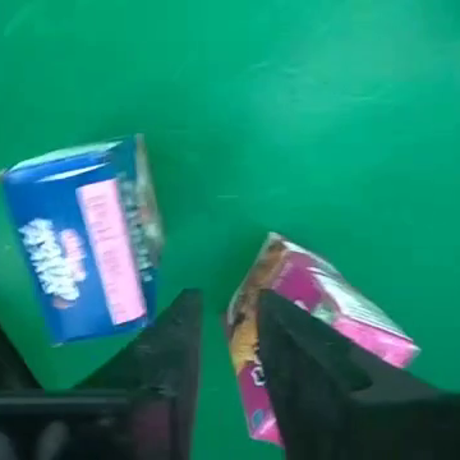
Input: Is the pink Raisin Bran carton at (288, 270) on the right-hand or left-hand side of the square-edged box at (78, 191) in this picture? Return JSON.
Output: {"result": "right"}
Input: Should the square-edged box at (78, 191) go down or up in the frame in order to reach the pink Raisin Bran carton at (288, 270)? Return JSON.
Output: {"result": "down"}
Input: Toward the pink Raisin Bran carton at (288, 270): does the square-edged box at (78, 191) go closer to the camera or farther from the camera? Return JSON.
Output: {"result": "farther"}
